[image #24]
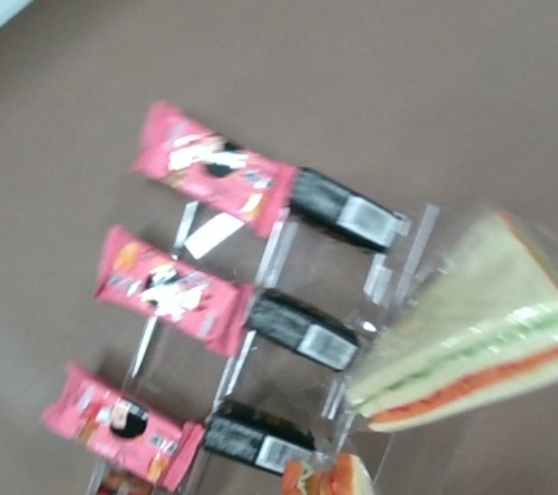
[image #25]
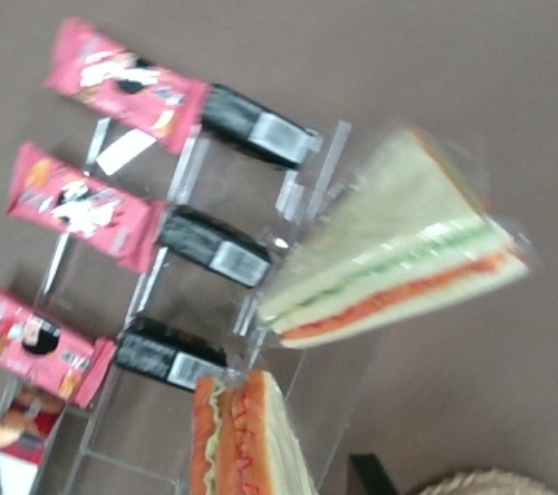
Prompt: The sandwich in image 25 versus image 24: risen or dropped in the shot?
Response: risen

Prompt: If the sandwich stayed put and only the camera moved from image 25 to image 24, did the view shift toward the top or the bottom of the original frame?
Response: the top

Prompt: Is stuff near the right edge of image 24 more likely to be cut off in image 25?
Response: no

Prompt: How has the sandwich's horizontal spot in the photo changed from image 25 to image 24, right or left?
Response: right

